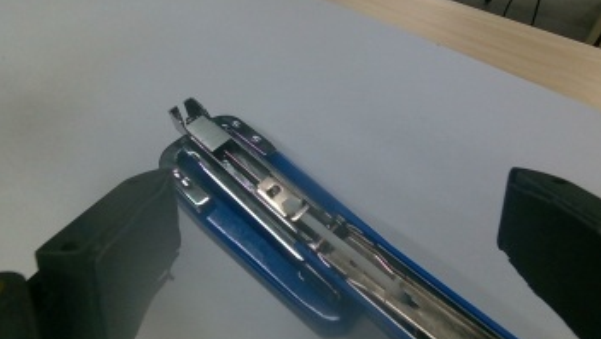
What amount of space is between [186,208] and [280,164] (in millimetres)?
53

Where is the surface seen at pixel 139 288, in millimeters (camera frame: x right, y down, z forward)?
(-31, 23, 72)

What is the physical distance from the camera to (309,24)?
29.8 cm

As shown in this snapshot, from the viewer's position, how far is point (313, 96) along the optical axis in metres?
0.24

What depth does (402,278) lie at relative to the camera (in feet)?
0.44

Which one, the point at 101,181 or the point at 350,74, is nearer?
the point at 101,181

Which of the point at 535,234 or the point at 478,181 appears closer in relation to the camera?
the point at 535,234

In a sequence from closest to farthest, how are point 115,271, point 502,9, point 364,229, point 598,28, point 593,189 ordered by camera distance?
point 115,271 < point 364,229 < point 593,189 < point 598,28 < point 502,9

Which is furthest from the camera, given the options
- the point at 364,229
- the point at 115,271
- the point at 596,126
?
the point at 596,126

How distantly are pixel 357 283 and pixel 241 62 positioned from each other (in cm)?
19.6

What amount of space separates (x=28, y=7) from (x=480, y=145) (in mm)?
419

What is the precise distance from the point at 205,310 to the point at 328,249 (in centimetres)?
6.5

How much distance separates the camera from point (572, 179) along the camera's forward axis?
19.1 centimetres

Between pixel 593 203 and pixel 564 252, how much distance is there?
0.45 inches

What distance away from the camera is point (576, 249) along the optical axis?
71 millimetres

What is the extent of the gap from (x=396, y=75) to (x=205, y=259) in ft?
0.56

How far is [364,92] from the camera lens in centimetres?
24.4

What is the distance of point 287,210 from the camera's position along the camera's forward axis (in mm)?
157

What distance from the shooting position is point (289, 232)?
0.511 feet

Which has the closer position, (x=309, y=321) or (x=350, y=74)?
(x=309, y=321)

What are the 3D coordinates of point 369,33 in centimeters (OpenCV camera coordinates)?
(5.4, -10.6, 28.4)

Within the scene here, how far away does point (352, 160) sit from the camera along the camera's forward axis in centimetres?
21.0

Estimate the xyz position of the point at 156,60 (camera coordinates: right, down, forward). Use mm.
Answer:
(-111, -84, 284)
